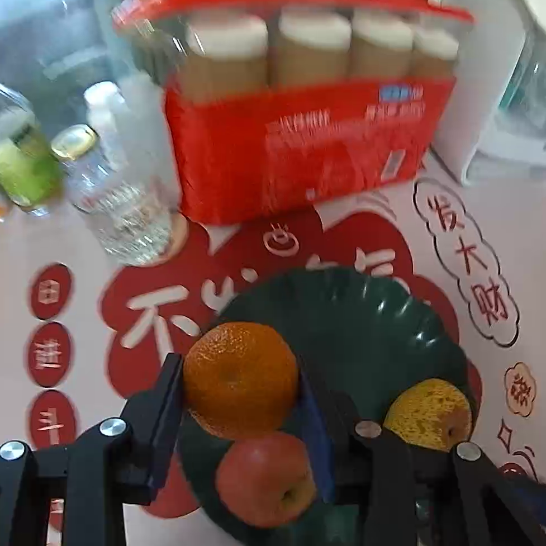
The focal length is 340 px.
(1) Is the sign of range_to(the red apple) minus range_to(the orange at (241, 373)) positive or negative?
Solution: positive
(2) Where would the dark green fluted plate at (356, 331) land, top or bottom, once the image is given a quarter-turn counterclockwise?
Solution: top
